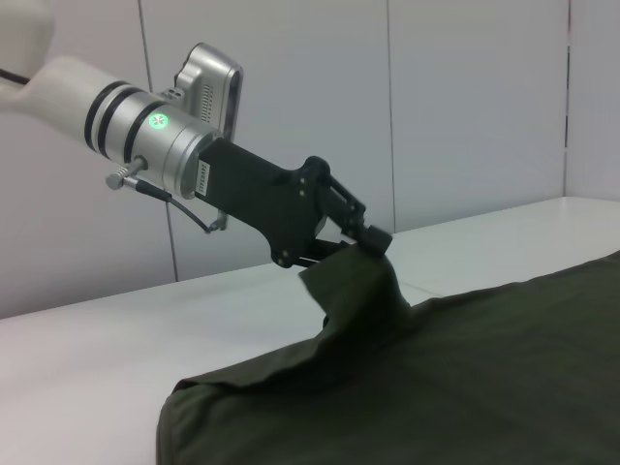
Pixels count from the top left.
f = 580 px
Looking at the point at (114, 58) and the point at (307, 418), the camera sits closer to the point at (307, 418).
Looking at the point at (254, 180) and the point at (573, 159), the camera sits closer to the point at (254, 180).
Looking at the point at (528, 145) and the shirt seen at (464, 378), the camera sits closer to the shirt seen at (464, 378).
Looking at the point at (343, 155) and the point at (123, 71), the camera sits closer to the point at (123, 71).
